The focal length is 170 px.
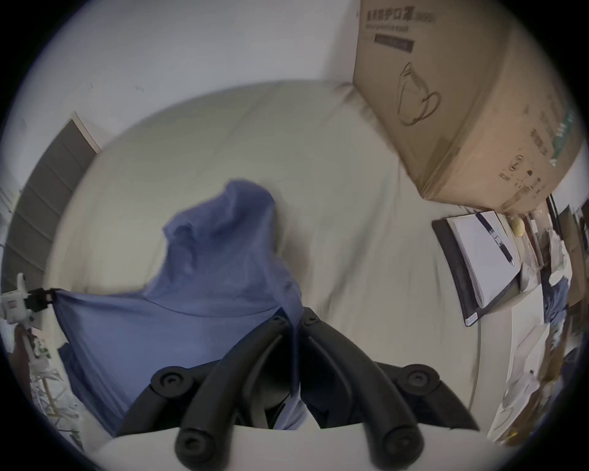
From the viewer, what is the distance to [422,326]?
14.8cm

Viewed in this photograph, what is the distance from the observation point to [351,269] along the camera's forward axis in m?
0.183

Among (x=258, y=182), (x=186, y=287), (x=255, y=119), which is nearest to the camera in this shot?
(x=186, y=287)

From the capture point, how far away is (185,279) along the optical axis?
0.574 ft

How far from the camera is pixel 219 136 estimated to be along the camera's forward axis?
0.982 feet

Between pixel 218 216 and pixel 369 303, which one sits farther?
pixel 218 216

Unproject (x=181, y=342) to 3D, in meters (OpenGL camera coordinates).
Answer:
(-0.127, -0.119, -0.144)

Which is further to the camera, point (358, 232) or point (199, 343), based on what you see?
point (358, 232)

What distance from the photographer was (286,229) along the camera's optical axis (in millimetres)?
204

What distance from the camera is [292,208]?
0.216 metres

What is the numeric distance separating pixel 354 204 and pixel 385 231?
53 mm

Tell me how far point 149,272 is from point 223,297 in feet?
0.414

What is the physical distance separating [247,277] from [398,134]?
0.368m

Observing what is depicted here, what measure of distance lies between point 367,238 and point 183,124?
0.527 metres

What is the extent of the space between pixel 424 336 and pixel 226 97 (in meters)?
0.725

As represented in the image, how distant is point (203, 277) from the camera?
0.175 m

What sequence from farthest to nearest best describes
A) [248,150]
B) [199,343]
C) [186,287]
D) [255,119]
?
[255,119] > [248,150] > [186,287] > [199,343]

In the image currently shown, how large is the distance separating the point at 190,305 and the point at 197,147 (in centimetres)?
29.8

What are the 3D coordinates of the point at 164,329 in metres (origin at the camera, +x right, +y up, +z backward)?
(-0.155, -0.112, -0.150)

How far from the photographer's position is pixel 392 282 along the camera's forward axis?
0.174 m

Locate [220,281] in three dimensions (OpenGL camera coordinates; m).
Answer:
(-0.079, -0.048, -0.171)

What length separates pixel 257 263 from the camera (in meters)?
0.174

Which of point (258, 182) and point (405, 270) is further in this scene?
point (258, 182)
